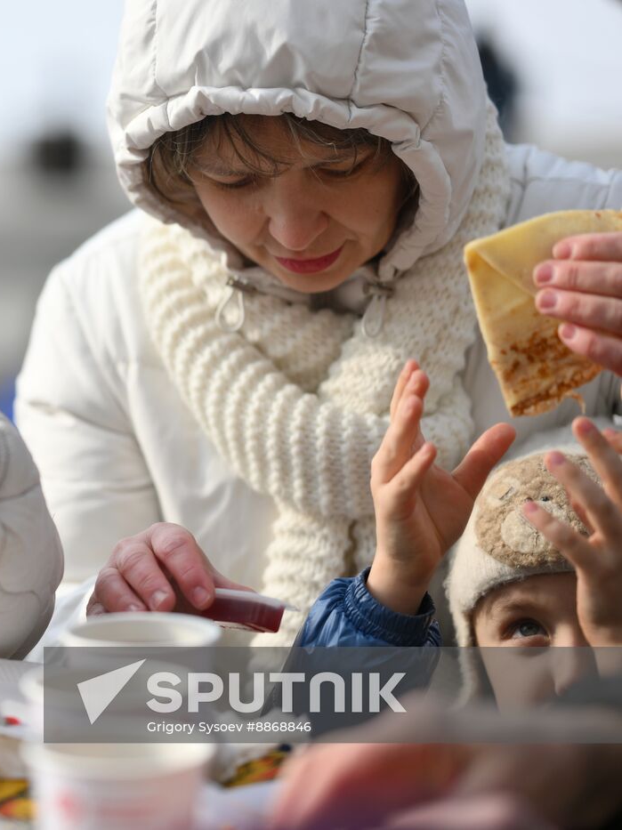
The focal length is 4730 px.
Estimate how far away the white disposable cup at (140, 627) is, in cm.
241.8
